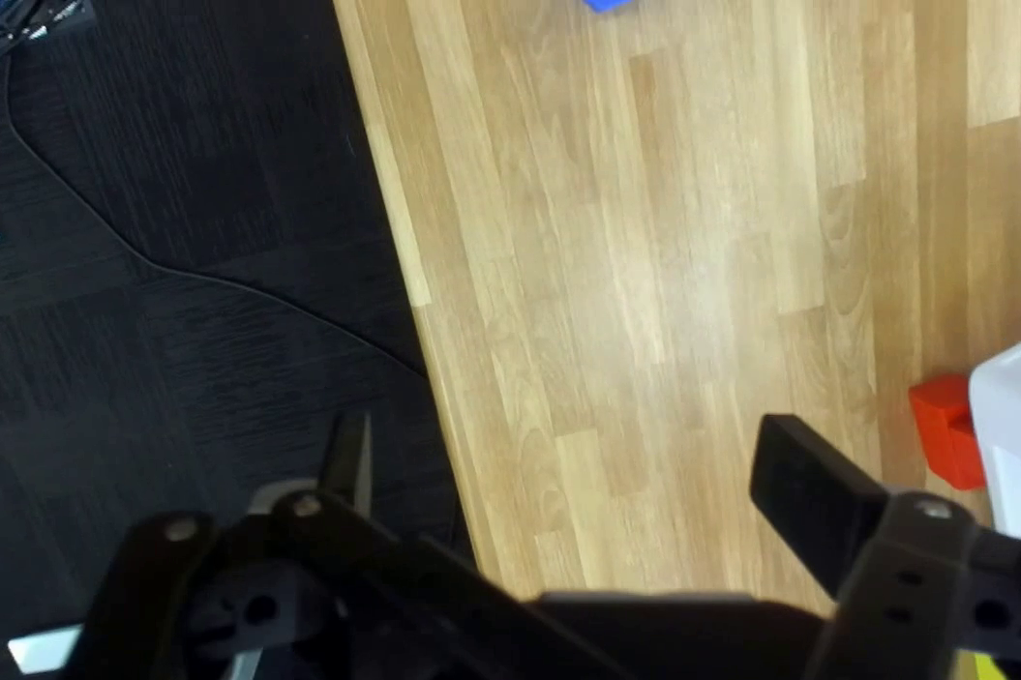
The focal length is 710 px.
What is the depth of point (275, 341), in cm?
127.9
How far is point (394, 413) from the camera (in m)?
1.313
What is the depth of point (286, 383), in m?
1.302
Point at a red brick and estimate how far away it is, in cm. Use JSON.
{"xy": [945, 427], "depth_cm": 40.2}
